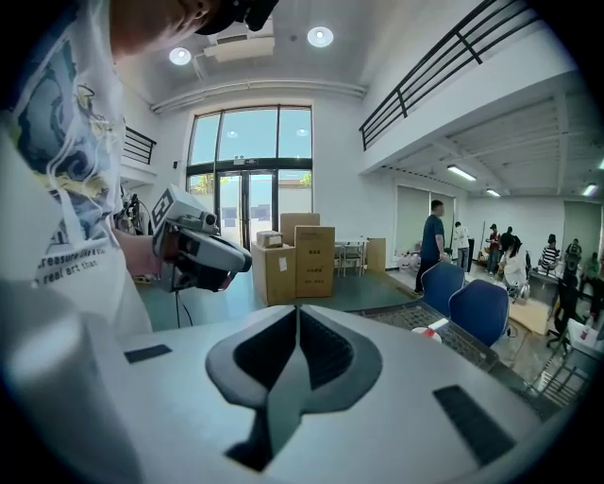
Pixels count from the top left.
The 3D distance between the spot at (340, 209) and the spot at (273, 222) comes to 6.0 feet.
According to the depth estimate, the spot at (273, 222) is 12.5 feet from the camera.
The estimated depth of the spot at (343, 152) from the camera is 11.3 feet.
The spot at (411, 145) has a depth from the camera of 5.6 feet.
